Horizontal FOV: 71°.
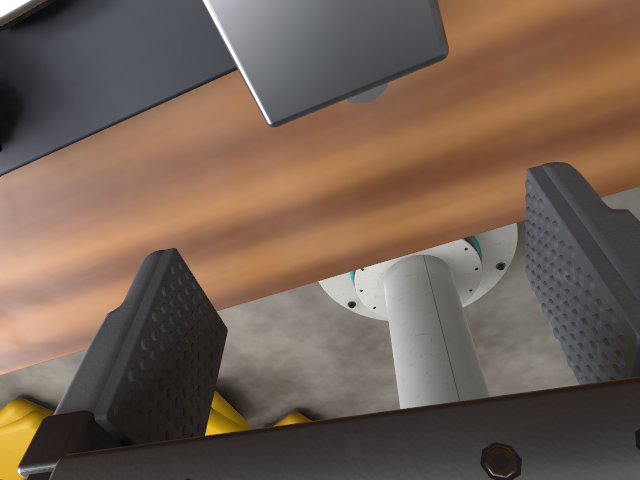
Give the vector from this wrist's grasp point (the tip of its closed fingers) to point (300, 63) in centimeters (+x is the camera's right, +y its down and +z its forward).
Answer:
(-1.4, -4.0, -4.3)

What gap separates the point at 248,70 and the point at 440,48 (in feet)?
0.122

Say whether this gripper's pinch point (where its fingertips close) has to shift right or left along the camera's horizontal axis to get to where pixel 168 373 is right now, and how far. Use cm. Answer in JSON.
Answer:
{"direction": "left", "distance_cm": 4.7}

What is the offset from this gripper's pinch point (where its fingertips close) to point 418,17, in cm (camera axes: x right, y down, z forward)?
(0.8, -4.7, -4.8)

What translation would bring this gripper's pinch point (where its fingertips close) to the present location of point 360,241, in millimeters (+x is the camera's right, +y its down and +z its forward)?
(12, -5, 113)

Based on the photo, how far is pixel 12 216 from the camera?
0.774ft

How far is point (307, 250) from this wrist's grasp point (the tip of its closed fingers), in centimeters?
11.9

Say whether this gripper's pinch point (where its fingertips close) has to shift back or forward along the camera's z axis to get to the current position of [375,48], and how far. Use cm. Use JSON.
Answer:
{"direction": "back", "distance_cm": 4.5}

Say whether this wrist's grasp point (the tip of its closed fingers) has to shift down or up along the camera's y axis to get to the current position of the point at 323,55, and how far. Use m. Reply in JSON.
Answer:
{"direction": "up", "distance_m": 0.042}

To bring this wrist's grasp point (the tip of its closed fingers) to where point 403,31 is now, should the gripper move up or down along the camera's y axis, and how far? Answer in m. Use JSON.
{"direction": "up", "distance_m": 0.045}

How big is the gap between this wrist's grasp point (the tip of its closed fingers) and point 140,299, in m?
0.058

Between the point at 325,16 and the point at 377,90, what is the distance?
50mm

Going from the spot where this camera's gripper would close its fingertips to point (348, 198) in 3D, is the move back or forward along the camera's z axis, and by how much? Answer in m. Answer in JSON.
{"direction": "forward", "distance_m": 0.095}

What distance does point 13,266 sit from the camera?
259mm

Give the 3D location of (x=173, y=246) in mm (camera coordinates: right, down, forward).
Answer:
(-80, 4, 248)

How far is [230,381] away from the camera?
166.3 centimetres

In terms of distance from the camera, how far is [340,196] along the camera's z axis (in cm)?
22.5

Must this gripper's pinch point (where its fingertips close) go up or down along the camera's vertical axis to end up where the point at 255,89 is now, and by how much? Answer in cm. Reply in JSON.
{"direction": "up", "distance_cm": 3.7}

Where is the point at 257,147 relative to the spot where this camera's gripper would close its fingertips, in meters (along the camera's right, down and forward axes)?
(-0.039, -0.049, 0.078)
